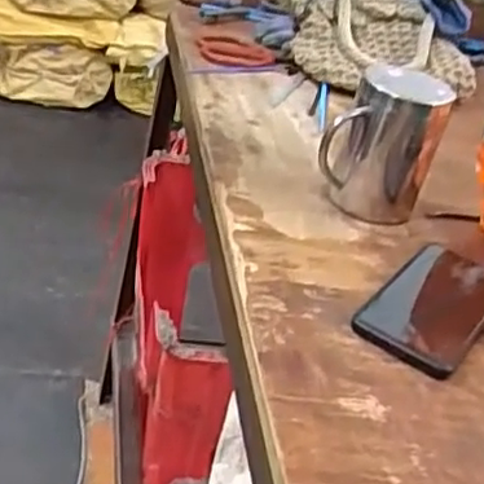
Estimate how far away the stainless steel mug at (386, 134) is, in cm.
71.2
